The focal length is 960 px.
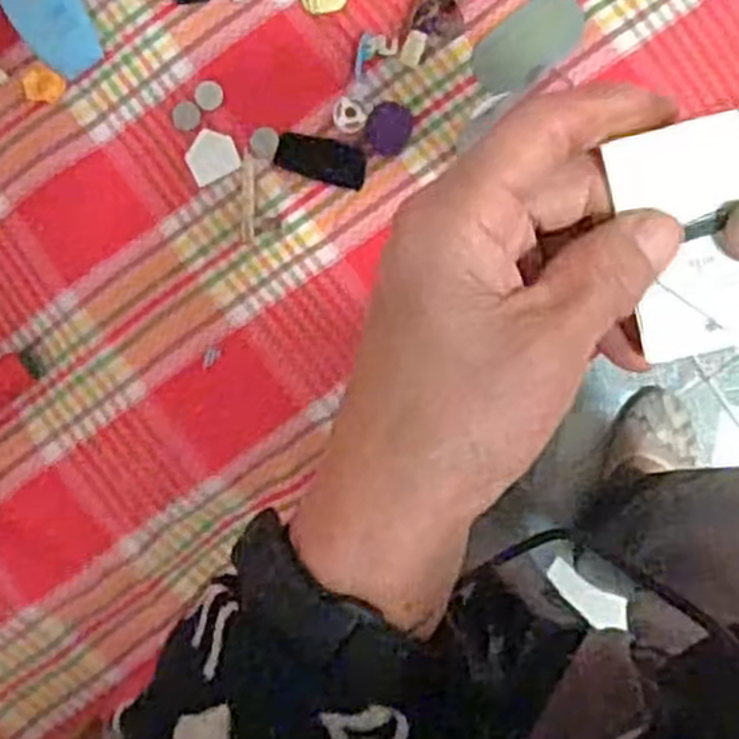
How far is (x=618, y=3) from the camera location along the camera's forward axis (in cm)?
57.5

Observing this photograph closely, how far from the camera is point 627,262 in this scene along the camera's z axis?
0.268 meters

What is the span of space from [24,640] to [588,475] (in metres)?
0.737

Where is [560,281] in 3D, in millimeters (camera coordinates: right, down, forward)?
(52, -25, 264)

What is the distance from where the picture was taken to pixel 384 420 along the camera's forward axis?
258 mm

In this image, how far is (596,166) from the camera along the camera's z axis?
278mm

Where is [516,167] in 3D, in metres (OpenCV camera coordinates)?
(0.040, -0.055, 0.258)

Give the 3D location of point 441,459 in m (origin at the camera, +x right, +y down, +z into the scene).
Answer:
(0.019, 0.023, 0.257)

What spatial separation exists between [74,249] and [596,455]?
767 mm

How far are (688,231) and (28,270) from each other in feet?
1.539

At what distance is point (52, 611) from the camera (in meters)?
0.638

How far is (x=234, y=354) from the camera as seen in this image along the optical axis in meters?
0.608

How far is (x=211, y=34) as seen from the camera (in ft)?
1.970

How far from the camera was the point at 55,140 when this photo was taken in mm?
618

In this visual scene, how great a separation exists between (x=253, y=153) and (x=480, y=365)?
0.385 meters

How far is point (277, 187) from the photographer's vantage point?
1.970ft

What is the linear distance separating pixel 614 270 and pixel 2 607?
517 millimetres

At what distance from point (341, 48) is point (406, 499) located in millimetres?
411
